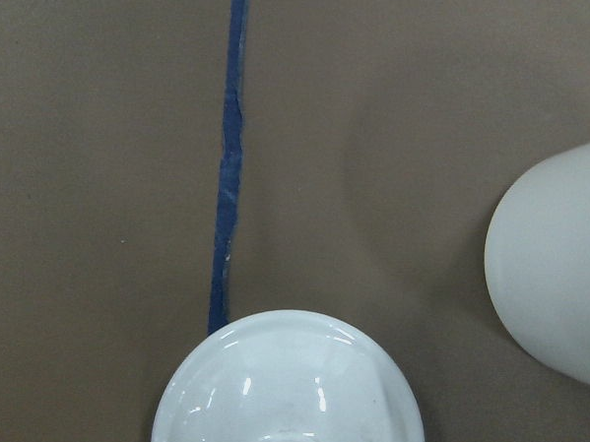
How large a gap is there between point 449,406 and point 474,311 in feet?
0.14

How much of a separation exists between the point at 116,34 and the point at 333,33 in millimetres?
97

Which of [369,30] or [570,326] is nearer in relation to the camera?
[570,326]

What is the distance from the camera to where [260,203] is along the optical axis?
201mm

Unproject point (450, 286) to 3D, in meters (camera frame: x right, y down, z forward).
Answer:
(0.068, 0.029, 0.200)

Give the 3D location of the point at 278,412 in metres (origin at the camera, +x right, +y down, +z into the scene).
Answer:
(-0.006, 0.074, 0.175)

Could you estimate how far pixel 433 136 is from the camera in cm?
20.4

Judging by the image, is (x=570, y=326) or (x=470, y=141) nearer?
(x=570, y=326)

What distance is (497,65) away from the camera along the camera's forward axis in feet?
0.68

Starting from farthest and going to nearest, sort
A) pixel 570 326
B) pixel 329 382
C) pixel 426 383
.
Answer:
1. pixel 426 383
2. pixel 329 382
3. pixel 570 326

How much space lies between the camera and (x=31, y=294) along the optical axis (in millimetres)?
197

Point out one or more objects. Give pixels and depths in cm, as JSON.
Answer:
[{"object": "lid", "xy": [289, 388], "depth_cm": 17.6}]

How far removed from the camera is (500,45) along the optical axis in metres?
0.21

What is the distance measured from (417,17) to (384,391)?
16.3 cm

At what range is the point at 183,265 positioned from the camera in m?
0.20

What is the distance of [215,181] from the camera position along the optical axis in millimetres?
201

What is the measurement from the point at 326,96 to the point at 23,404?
187 millimetres

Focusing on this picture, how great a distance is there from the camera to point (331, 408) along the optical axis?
0.17m
